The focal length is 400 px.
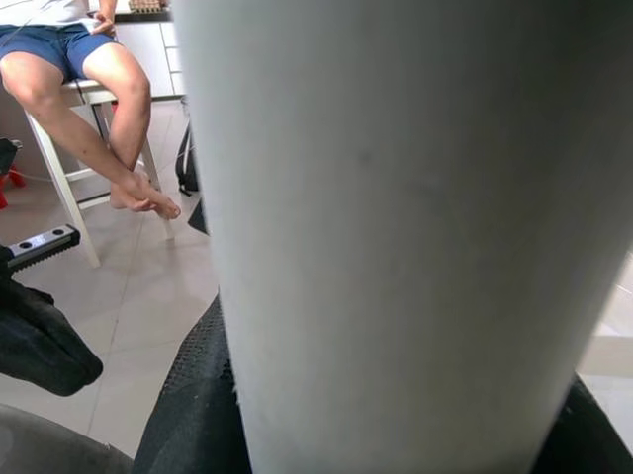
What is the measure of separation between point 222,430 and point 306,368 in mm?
18

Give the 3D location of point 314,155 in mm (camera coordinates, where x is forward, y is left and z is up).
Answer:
(43, 0, 8)

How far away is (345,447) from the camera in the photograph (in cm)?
6.0

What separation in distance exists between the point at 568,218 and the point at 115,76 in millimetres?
1353

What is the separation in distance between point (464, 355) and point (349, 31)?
0.041m

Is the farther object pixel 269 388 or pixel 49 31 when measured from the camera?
pixel 49 31

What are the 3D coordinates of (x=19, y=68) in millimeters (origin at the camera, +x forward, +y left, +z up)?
(1003, 742, 413)

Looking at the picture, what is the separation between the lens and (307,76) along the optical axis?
41 mm

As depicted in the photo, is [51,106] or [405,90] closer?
[405,90]

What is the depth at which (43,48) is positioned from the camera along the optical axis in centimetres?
107.4

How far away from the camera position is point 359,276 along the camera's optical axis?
0.048 m

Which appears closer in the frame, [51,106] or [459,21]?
[459,21]

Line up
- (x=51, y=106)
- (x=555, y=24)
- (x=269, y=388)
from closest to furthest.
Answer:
(x=555, y=24) → (x=269, y=388) → (x=51, y=106)

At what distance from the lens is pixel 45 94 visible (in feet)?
3.416

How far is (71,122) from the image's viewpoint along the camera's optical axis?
1108 millimetres

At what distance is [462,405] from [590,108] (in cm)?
4.0

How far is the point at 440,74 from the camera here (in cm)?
3.8

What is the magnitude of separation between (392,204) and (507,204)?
12mm

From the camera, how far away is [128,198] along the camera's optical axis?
1.286 meters

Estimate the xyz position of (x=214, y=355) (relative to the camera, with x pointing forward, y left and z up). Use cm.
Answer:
(6.6, 1.7, -2.0)

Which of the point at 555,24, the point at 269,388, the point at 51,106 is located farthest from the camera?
the point at 51,106

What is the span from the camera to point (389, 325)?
0.050 metres
